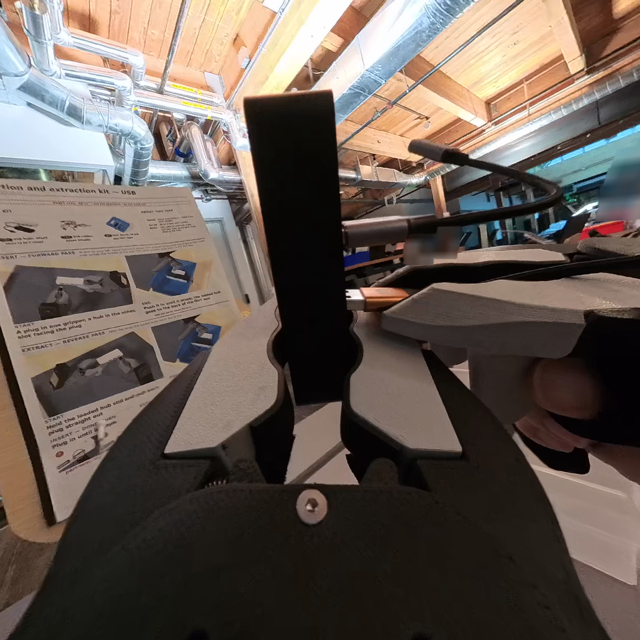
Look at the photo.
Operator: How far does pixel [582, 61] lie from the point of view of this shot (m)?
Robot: It's 3.653 metres away.
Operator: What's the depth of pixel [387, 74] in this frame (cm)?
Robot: I'd say 227.2 centimetres.
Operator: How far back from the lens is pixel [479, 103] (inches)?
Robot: I'd estimate 181.0 inches.
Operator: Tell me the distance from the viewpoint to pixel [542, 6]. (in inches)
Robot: It's about 121.0 inches away.
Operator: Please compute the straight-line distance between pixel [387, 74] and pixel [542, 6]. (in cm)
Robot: Around 261.4 centimetres.
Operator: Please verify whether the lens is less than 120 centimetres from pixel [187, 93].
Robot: no
